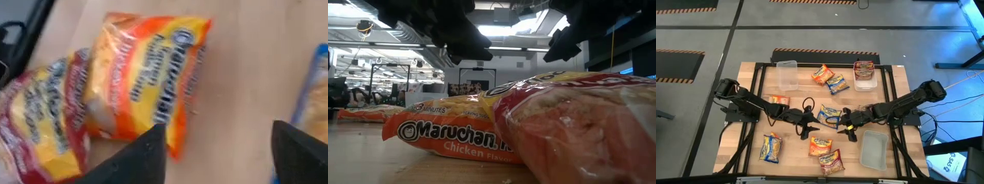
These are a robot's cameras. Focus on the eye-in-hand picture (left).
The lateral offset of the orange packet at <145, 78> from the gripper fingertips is 4.8 cm left.
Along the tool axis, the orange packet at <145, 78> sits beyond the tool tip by 11.5 cm.
